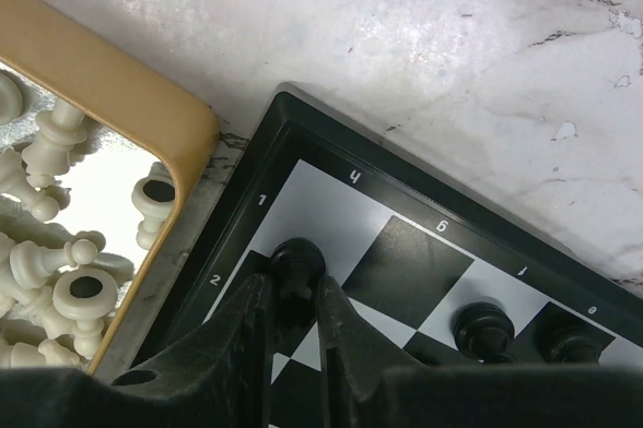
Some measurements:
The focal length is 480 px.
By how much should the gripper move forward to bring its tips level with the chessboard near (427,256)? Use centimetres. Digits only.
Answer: 0.7
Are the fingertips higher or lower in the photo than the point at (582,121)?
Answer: Lower
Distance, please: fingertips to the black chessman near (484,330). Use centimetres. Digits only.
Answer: 6.2
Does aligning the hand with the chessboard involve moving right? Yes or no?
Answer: Yes
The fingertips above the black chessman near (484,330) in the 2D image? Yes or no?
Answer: Yes
